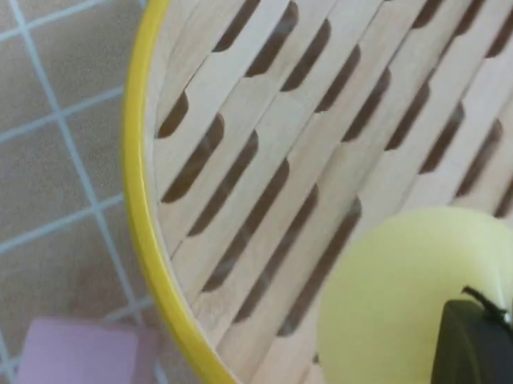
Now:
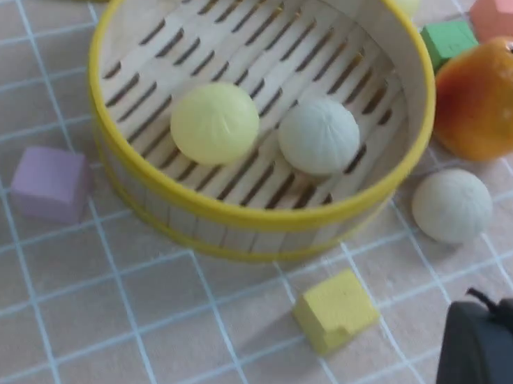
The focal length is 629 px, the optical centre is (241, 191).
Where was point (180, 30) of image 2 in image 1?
[290, 5]
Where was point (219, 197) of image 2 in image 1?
hidden
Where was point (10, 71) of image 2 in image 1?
out of view
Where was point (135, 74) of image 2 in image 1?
[215, 120]
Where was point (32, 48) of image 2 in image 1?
[28, 53]
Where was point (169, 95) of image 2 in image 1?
[285, 161]
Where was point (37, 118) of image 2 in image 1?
[51, 202]
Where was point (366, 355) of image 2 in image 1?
out of view
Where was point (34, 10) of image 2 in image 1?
out of view
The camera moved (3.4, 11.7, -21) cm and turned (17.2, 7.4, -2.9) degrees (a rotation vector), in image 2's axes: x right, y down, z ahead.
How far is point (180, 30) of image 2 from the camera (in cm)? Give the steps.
In image 1: (290, 5)
Lens distortion: small
Without the rotation = (290, 5) rotated by (-17.2, -7.4, 2.9) degrees = (212, 200)
Parallax in y = 200 - 30 = 170 px
Pixels from centre = 200 - 191 = 9 px
Depth = (focal length × move down - pixels from centre × move ahead) / parallax = (629 × 11.7 - 9 × (-21)) / 170 = (7359.3 - (-189)) / 170 = 7548.3 / 170 = 44.4 cm
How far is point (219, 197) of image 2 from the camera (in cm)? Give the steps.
In image 1: hidden, so can't triangulate
Depth ≈ 39.1 cm
